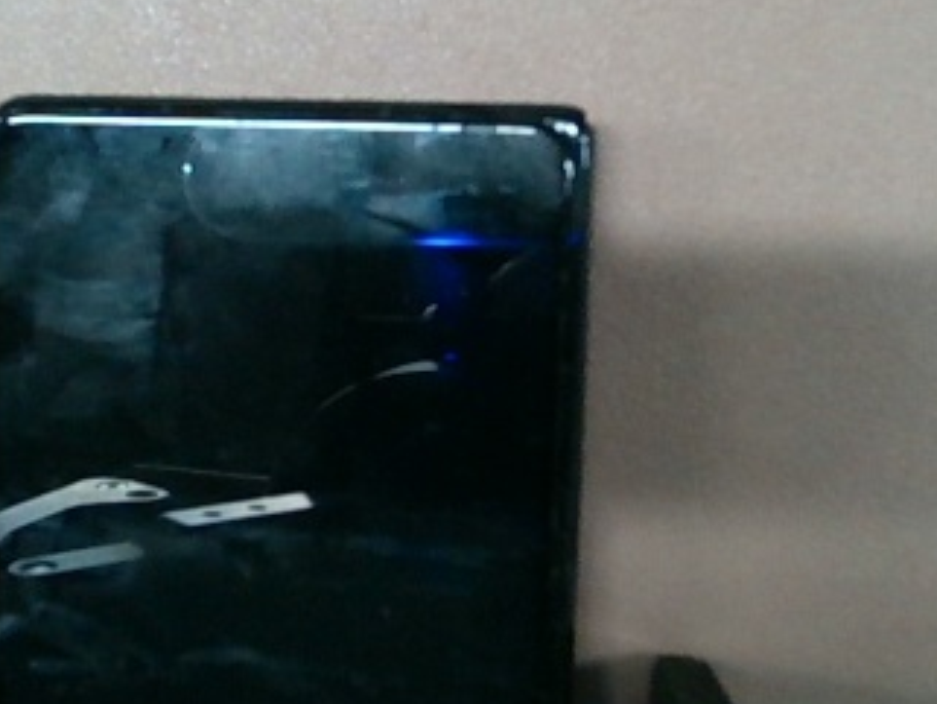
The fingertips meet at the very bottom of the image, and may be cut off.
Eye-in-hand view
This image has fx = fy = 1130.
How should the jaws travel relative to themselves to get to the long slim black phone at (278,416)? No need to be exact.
0 centimeters left, 5 centimeters up, 3 centimeters back.
